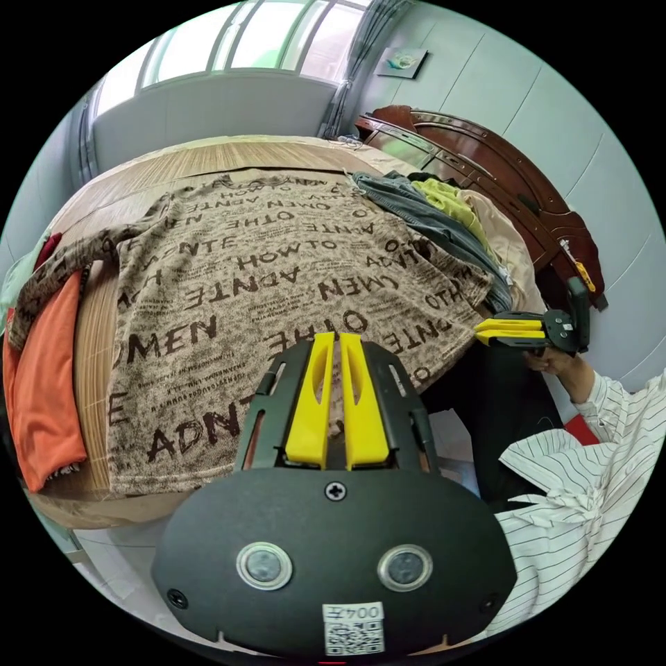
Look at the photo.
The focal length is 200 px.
What's the depth of pixel x=266, y=189 in this frame?
41.1cm
Tell me how far into the scene pixel x=360, y=434 sits, measured from the camera.
6.8cm
Depth reading at pixel x=231, y=297?
25.0cm
Give me the direct distance from pixel x=408, y=311 to pixel x=323, y=229.
25.2cm
Need depth of pixel x=316, y=238 from the camera.
35.9cm
